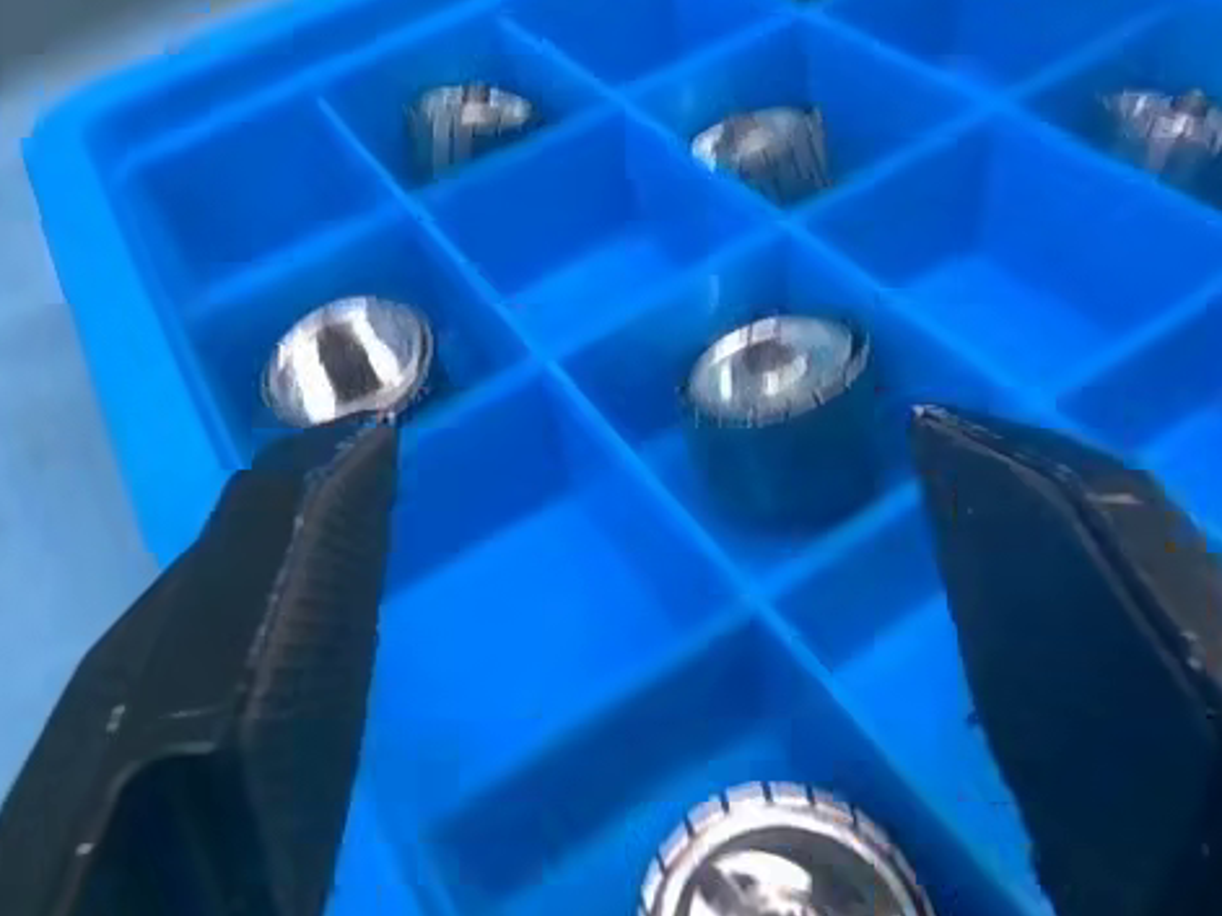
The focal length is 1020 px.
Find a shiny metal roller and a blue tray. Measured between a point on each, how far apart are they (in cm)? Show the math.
Shiny metal roller: at (777, 875), depth ≈ 12.6 cm
Blue tray: at (569, 753), depth ≈ 13.9 cm
Difference across the image ≈ 2.8 cm
Depth difference = 13.9 − 12.6 = 1.3 cm
Straight-line distance = √(difference across the image² + depth difference²) = √(2.8² + 1.3²) = 3.1 cm
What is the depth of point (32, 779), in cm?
6.0
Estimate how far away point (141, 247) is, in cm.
20.3
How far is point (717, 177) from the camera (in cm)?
20.6
